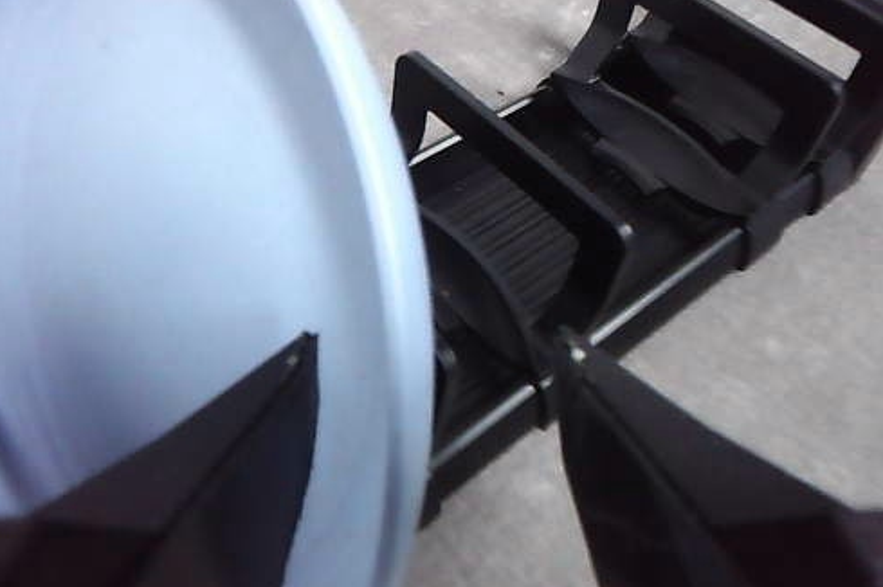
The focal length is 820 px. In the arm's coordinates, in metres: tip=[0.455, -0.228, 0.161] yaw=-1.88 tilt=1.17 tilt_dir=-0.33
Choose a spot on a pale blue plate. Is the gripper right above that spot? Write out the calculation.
Pale blue plate: pixel (116, 121)
Spot straight below the gripper: (436, 359)
Gap right in the picture ≈ -0.077 m
Gap up in the picture ≈ 0.080 m
Picture right, in the arm's axes = (cos(yaw), sin(yaw)) = (cos(-1.88), sin(-1.88)) = (-0.304, -0.953)
Picture up, in the arm's axes = (-sin(yaw), cos(yaw)) = (0.953, -0.304)
Move = gap right × picture right + gap up × picture up = -0.077 × (-0.304, -0.953) + 0.080 × (0.953, -0.304) = (0.100, 0.049) m
Goal = tip + move = (0.455, -0.228) + (0.100, 0.049) = (0.555, -0.179) m
Length of the move = √(0.100² + 0.049²) = 0.111 m
Lined up (within 0.02 m)? 0.111 ≥ 0.02, so no
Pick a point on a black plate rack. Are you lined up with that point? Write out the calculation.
Black plate rack: pixel (748, 121)
Spot straight below the gripper: (436, 359)
Gap right in the picture ≈ 0.135 m
Gap up in the picture ≈ 0.190 m
Picture right, in the arm's axes = (cos(yaw), sin(yaw)) = (cos(-1.88), sin(-1.88)) = (-0.304, -0.953)
Picture up, in the arm's axes = (-sin(yaw), cos(yaw)) = (0.953, -0.304)
Move = gap right × picture right + gap up × picture up = 0.135 × (-0.304, -0.953) + 0.190 × (0.953, -0.304) = (0.140, -0.186) m
Goal = tip + move = (0.455, -0.228) + (0.140, -0.186) = (0.595, -0.414) m
Length of the move = √(0.140² + (-0.186)²) = 0.233 m
Lined up (within 0.02 m)? 0.233 ≥ 0.02, so no
